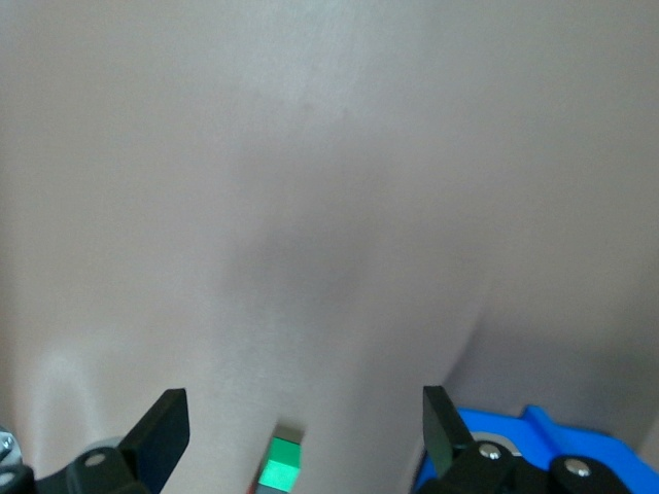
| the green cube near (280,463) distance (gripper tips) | 33.9 centimetres |
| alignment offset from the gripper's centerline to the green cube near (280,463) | left by 4.5 centimetres, then down by 21.4 centimetres |
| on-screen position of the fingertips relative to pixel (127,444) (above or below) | above |
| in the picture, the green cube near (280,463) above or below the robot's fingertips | below |
